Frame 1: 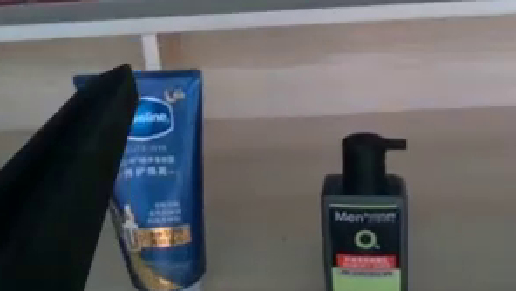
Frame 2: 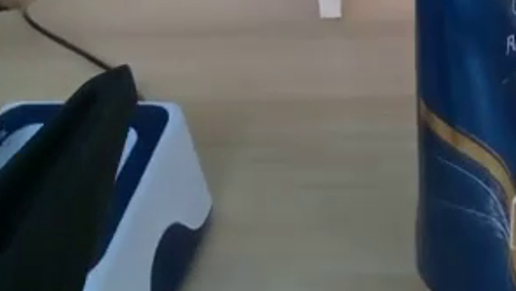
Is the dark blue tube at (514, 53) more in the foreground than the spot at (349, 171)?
yes

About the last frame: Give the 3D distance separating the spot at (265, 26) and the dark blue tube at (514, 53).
31.4cm

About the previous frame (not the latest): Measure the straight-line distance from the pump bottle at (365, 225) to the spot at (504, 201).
21.5cm

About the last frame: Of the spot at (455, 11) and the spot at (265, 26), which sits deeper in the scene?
the spot at (265, 26)

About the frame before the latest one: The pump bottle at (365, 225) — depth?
39.8cm

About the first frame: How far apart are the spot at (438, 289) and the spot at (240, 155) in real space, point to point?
28.8cm

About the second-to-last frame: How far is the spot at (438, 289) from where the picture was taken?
44.6cm

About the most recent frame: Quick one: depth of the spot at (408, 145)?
30.8cm

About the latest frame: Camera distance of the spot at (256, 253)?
27.4cm

